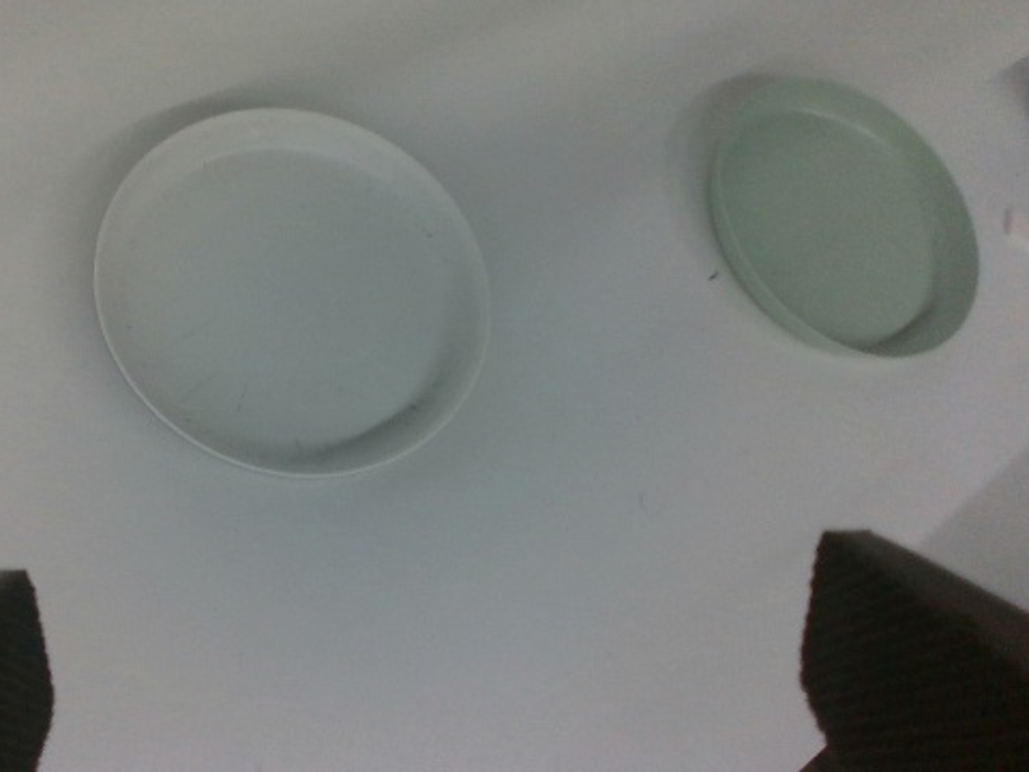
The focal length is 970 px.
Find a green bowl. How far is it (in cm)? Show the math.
Pixel: (843, 217)
Opposite edges: (728, 109), (952, 334)
Apparent size = sqrt((952 - 728)^2 + (334 - 109)^2) = 317 px
Real size: about 18.8 cm
Distance = focal length * real size / apparent size = 970 * 18.8 / 317 = 57.5 cm
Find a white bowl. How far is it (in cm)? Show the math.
Pixel: (290, 292)
Opposite edges: (95, 291), (487, 291)
Apparent size = 487 - 95 = 392 px
Real size: about 18.9 cm
Distance = focal length * real size / apparent size = 970 * 18.9 / 392 = 46.8 cm
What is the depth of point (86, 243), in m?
0.45
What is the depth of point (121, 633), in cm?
40.2
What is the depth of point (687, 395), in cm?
52.3
